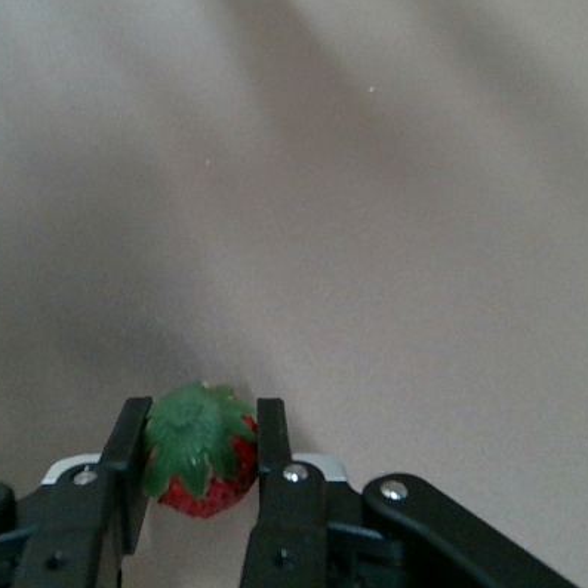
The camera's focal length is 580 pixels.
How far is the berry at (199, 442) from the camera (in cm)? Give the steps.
True size ≈ 3.1 cm
Opposite edges: (197, 517), (202, 382)
Size in the image = √((202 - 197)² + (517 - 382)²) = 135 px
Distance from the camera = focal length · true size / size in the image = 580 · 3.1 / 135 = 13.3 cm
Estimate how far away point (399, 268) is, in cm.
19.8
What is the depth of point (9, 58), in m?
0.24
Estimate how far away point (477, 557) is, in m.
0.09
